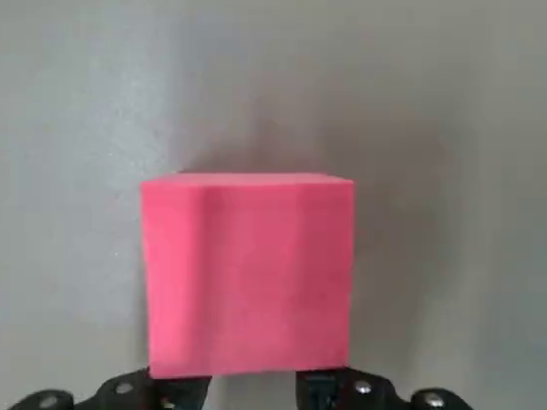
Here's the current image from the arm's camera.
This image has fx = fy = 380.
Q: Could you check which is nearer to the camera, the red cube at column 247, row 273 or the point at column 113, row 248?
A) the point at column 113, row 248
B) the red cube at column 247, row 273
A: B)
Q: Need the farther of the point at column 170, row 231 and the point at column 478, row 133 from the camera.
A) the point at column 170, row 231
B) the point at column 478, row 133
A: B)
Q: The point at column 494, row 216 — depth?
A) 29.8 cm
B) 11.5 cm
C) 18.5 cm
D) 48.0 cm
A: C)
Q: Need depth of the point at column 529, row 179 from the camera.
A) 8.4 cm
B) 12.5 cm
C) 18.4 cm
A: C)
